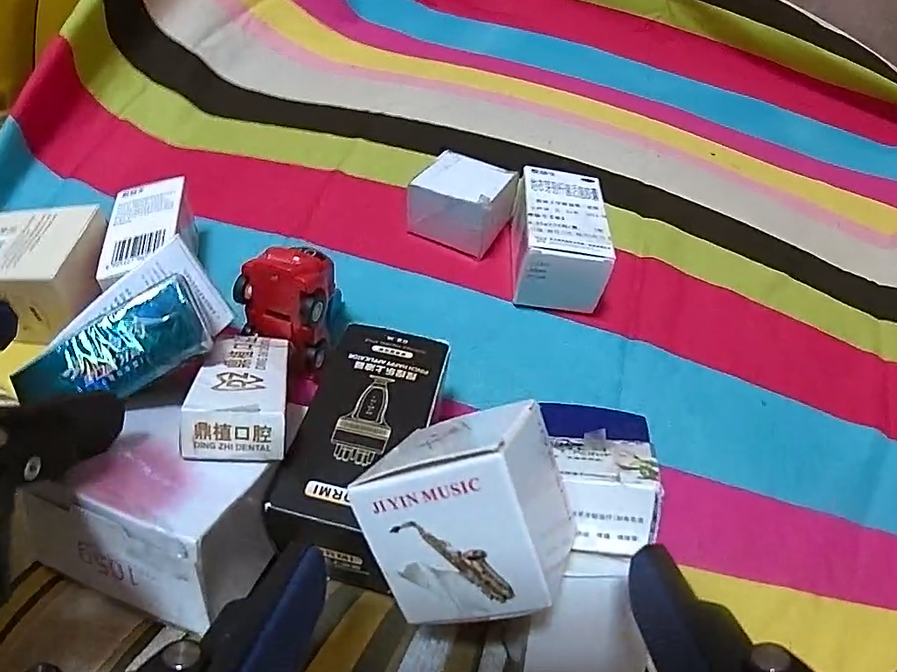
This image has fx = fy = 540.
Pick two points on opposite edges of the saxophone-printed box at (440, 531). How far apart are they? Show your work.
True size ≈ 5.0 cm
Edges: (372, 552), (565, 493)
Size in pixels = √((565 - 372)² + (552 - 493)²) = 202 px
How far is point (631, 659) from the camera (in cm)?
14.1
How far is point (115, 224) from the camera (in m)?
0.206
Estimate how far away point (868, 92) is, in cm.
39.3
